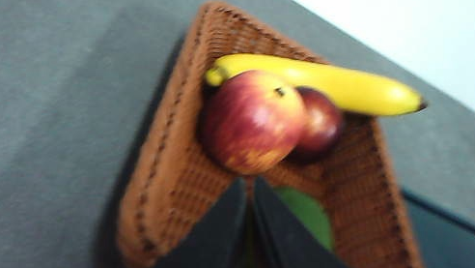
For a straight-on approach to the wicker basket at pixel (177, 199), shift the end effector 4.8 centimeters left and 9.7 centimeters down.
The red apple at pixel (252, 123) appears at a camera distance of 29.4 centimeters.
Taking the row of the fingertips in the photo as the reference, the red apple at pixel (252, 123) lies above it.
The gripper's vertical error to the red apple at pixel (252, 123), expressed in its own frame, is 5.6 centimeters down.
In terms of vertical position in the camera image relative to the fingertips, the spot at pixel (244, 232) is further down.
